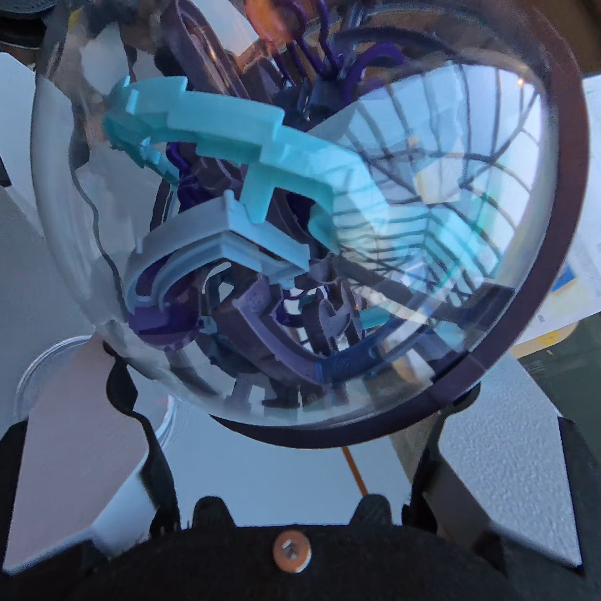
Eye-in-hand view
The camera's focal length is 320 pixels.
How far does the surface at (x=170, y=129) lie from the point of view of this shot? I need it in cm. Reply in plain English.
The camera sees the surface at (x=170, y=129) at a depth of 7.3 cm.

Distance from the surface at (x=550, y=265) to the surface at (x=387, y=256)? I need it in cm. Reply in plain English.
The segment joining the surface at (x=387, y=256) and the surface at (x=550, y=265) has a length of 4.0 cm.

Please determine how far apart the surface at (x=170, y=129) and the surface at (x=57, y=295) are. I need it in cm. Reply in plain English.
Going straight from the surface at (x=170, y=129) to the surface at (x=57, y=295) covers 23.4 cm.

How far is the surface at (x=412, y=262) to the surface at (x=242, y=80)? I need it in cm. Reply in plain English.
Going straight from the surface at (x=412, y=262) to the surface at (x=242, y=80) covers 6.2 cm.

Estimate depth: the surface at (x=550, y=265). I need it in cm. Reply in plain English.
In this image, the depth of the surface at (x=550, y=265) is roughly 8.0 cm.

